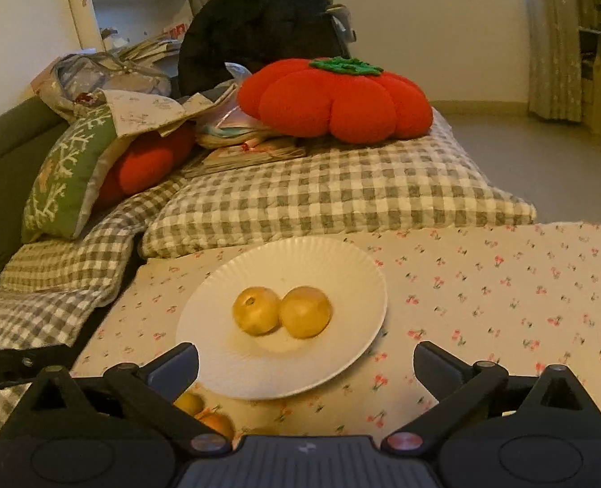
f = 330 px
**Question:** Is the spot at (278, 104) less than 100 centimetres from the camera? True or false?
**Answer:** true

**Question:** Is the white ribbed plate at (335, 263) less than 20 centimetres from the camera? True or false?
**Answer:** false

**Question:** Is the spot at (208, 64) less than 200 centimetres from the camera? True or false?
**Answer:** true

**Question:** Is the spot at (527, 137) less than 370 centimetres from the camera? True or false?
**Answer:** true

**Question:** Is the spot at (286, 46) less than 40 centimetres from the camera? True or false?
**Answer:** false

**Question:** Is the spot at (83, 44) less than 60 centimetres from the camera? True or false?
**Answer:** false

